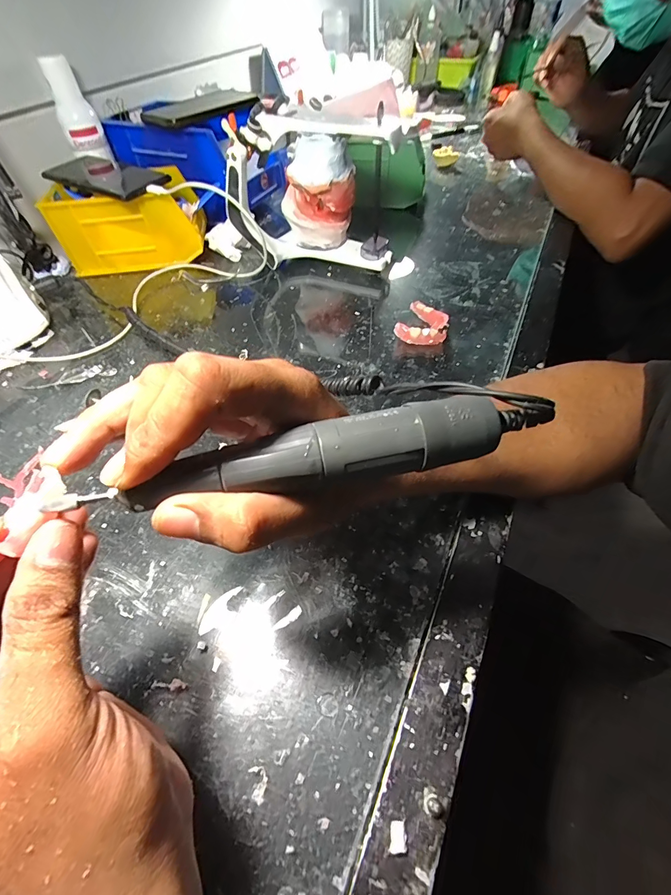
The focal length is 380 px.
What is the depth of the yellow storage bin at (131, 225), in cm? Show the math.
Edges: (36, 207), (205, 225)
Actual size: about 22.6 cm
Apparent size = sqrt((205 - 36)^2 + (225 - 207)^2) = 170 px
Depth = focal length * actual size / apparent size = 380 * 22.6 / 170 = 50.5 cm
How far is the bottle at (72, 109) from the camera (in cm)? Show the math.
Edges: (59, 54), (114, 165)
Actual size: about 15.9 cm
Apparent size = sqrt((114 - 59)^2 + (165 - 54)^2) = 124 px
Depth = focal length * actual size / apparent size = 380 * 15.9 / 124 = 48.7 cm
